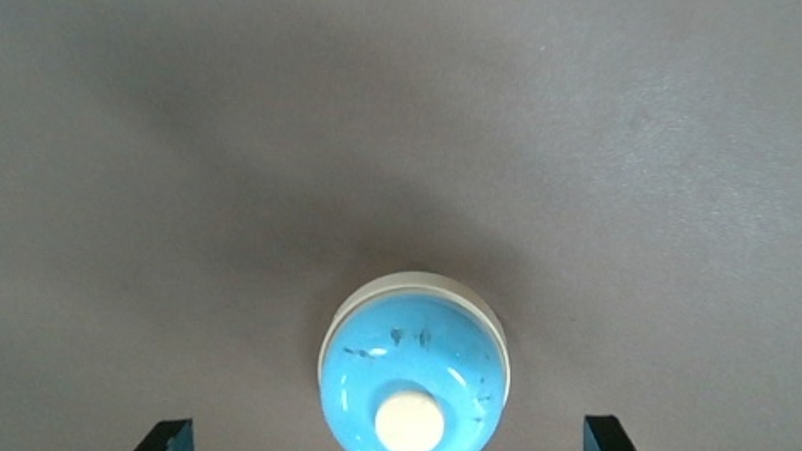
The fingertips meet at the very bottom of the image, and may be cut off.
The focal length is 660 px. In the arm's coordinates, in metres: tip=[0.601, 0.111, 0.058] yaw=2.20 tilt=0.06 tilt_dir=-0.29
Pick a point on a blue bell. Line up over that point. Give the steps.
Blue bell: pixel (413, 374)
Spot straight below the gripper: (398, 381)
Gap right in the picture: about 0.005 m
Gap up in the picture: about 0.001 m
Picture right, in the arm's axes = (cos(yaw), sin(yaw)) = (cos(2.20), sin(2.20)) = (-0.589, 0.808)
Picture up, in the arm's axes = (-sin(yaw), cos(yaw)) = (-0.808, -0.589)
Move = gap right * picture right + gap up * picture up = 0.005 * (-0.589, 0.808) + 0.001 * (-0.808, -0.589) = (-0.004, 0.003) m
Goal = tip + move = (0.601, 0.111) + (-0.004, 0.003) = (0.597, 0.114) m
Length of the move = sqrt((-0.004)^2 + 0.003^2) = 0.005 m
Lined up before moving (within 0.02 m)? 0.005 < 0.02, so yes
